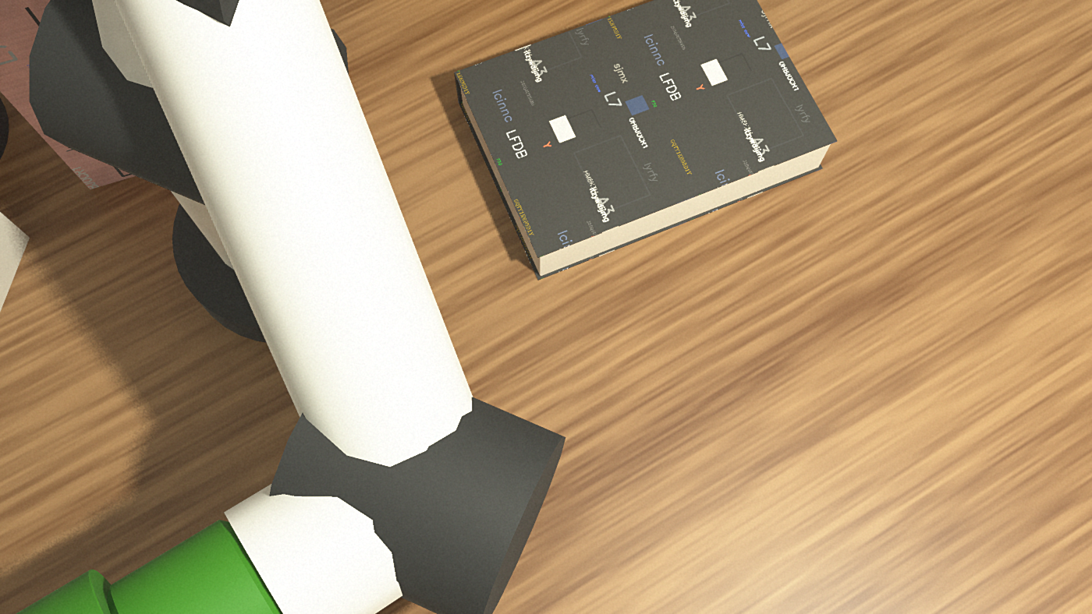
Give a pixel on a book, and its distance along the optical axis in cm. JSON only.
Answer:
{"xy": [639, 125], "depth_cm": 59.0}

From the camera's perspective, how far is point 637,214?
0.57 m

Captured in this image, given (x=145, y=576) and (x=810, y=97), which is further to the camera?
(x=810, y=97)

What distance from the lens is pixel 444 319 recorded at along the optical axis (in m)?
0.59

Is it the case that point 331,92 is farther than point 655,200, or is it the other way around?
point 655,200

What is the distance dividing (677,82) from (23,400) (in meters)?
0.39

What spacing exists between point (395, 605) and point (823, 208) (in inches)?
12.51

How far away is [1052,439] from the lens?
0.57m

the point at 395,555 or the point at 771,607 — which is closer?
the point at 395,555

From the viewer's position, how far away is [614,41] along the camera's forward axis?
1.992ft

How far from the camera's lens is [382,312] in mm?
388

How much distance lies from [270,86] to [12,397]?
0.31 metres

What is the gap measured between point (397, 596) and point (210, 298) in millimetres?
213

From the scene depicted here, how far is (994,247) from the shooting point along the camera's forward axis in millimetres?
603

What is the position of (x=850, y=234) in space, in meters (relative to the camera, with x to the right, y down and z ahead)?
(0.171, -0.041, 0.605)

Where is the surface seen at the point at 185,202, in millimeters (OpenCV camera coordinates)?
(-160, -47, 479)

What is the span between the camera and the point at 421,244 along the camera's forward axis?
1.977ft

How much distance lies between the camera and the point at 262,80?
35.8 cm
